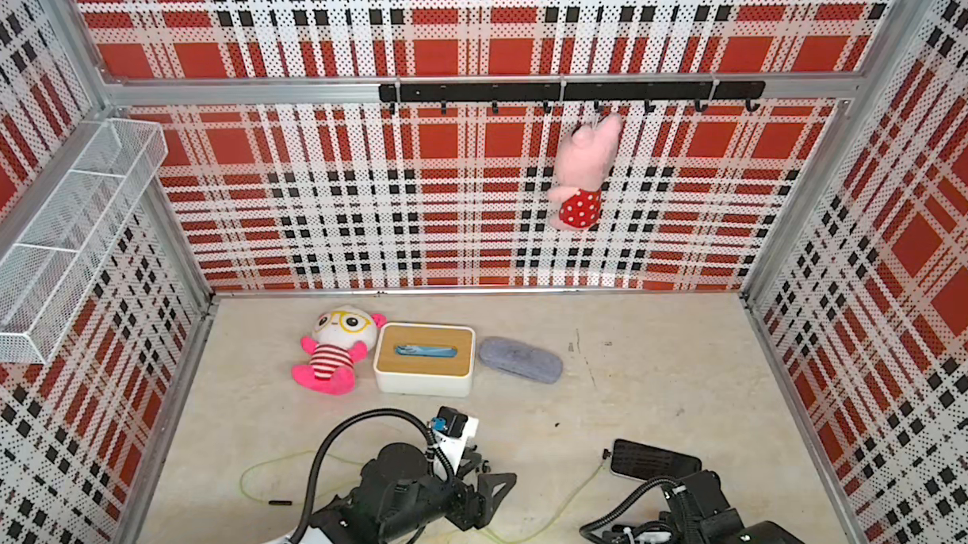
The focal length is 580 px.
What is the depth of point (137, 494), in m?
1.00
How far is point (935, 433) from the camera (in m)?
0.80
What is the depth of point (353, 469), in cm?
98.2
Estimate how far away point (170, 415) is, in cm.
108.9
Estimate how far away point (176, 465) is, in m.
0.98
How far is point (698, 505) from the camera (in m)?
0.68
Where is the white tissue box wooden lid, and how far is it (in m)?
(426, 350), 1.100 m
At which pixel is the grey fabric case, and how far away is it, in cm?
(500, 354), 108.9 cm
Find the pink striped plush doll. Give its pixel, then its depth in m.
(343, 335), 1.070 m
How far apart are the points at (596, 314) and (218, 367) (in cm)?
77.3
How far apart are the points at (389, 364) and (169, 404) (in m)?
0.45
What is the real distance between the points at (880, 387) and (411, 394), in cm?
76.5
